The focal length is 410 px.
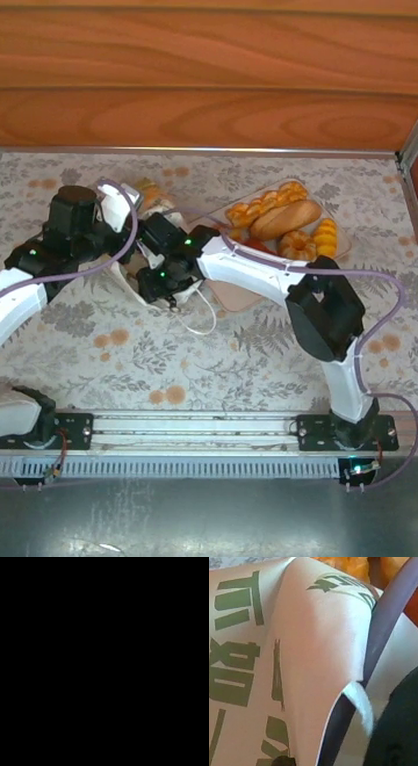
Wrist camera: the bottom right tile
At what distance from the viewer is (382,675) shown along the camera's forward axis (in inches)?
4.12

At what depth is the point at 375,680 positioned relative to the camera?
0.339 ft

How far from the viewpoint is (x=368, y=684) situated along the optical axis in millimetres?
102

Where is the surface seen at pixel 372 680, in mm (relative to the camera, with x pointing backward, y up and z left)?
(-103, -5, -15)

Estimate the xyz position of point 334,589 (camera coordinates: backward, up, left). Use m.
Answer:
(-0.124, 0.022, -0.006)

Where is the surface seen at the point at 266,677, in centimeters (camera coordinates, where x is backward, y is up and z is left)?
(-14.4, -0.5, 1.7)

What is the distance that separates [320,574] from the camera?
0.442ft

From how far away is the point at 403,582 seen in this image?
12.0 cm

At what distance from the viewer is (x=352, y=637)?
0.107 m

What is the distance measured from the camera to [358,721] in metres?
0.096

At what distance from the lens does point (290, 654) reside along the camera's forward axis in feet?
0.396

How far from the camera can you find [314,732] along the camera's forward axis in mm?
95
